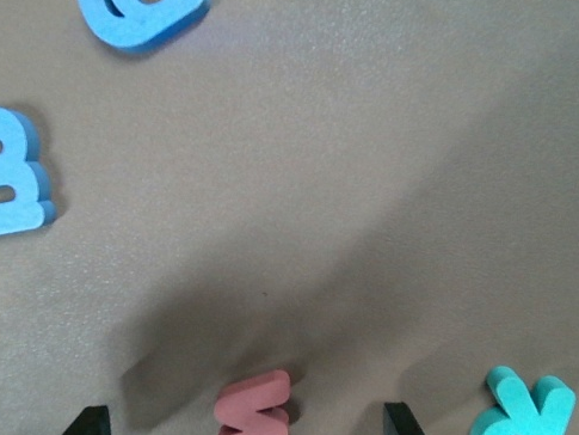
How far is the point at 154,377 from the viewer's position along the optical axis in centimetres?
14.8

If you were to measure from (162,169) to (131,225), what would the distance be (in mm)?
20

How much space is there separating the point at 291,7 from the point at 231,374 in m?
0.114

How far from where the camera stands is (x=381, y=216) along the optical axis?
5.64 inches

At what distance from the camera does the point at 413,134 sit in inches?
5.54

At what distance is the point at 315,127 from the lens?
140mm

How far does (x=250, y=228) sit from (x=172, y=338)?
4.4 centimetres

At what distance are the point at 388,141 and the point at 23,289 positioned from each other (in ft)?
0.407

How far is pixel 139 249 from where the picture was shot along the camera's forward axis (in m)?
0.144

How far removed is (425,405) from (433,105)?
3.79 inches

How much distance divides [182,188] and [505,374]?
0.117 metres

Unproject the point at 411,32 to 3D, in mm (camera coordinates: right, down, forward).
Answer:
(35, -53, 138)

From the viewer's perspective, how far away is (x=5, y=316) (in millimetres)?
145

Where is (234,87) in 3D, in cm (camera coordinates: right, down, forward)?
(-1.6, -3.8, 13.9)

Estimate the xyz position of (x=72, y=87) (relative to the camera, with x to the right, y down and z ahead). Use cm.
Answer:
(-6.5, -3.9, 13.8)

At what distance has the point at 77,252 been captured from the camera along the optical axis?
0.471ft

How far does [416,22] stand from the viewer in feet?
0.450

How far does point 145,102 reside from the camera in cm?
13.9
